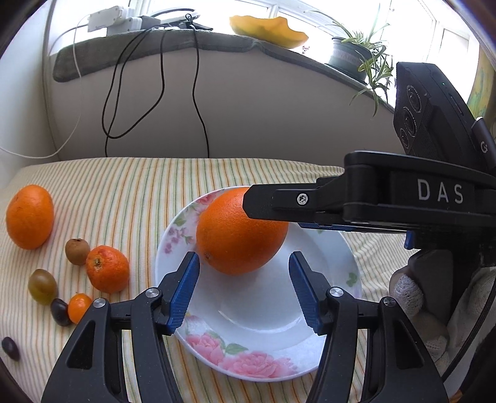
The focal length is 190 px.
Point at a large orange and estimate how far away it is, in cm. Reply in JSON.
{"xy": [236, 244], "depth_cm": 12.1}
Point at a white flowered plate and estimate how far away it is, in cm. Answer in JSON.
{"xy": [243, 325], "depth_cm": 12.7}
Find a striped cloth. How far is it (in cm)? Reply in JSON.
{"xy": [121, 203], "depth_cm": 18.2}
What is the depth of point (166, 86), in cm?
28.5
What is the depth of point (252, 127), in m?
0.401
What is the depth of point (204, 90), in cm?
31.4
